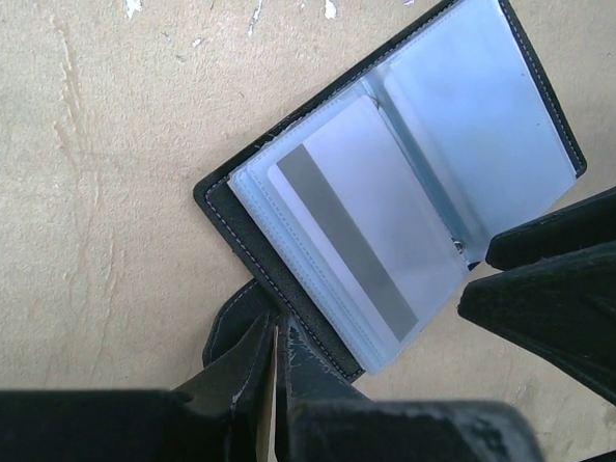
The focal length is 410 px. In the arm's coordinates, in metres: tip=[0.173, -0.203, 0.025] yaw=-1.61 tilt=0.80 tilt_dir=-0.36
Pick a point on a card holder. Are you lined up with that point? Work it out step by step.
Card holder: at (383, 189)
Where the gripper would land if lowered vertically: (268, 312)
Gap right in the image ≈ 0.042 m
Gap up in the image ≈ 0.049 m
Image right, in the arm's axes = (cos(yaw), sin(yaw)) = (cos(-1.61), sin(-1.61)) = (-0.039, -0.999)
Image up, in the arm's axes = (-sin(yaw), cos(yaw)) = (0.999, -0.039)
Move = gap right * image right + gap up * image up = 0.042 * (-0.039, -0.999) + 0.049 * (0.999, -0.039) = (0.047, -0.044) m
Target = tip + move = (0.173, -0.203) + (0.047, -0.044) = (0.220, -0.247) m
Distance to move = sqrt(0.047^2 + (-0.044)^2) = 0.064 m
Lined up (within 0.02 m)? 0.064 >= 0.02, so no
